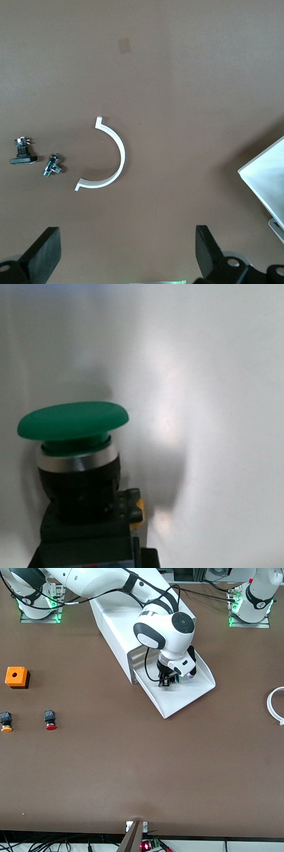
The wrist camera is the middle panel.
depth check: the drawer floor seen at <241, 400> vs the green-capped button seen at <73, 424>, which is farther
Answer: the drawer floor
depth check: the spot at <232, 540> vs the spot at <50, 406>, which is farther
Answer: the spot at <232, 540>
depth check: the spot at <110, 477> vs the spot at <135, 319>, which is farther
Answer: the spot at <135, 319>
